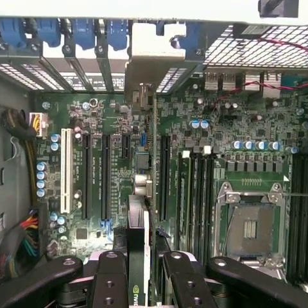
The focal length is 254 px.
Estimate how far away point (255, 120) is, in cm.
26.3
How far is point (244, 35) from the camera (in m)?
0.14
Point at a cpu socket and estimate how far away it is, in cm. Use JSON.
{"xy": [249, 227], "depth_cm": 27.3}
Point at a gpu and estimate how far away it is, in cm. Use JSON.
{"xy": [137, 222], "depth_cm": 13.6}
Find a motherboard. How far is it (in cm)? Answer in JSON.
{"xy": [116, 122], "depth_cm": 26.7}
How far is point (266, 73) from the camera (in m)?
0.24
